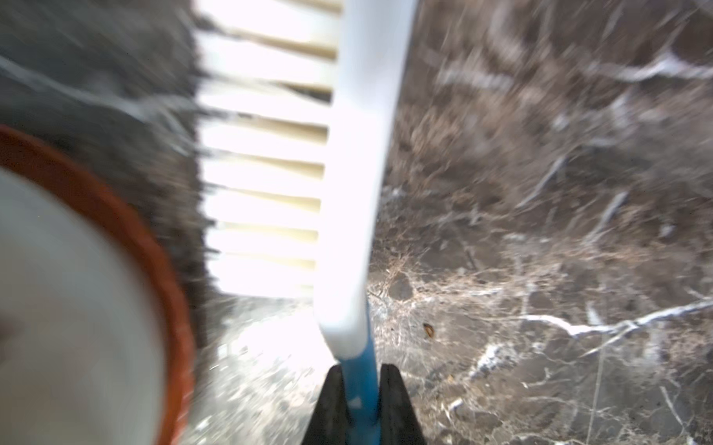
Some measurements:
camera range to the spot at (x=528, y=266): 17.6 centimeters
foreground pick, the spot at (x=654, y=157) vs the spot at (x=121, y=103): the spot at (x=121, y=103)
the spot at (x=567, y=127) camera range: 16.8 centimeters
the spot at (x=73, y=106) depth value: 13.8 centimeters
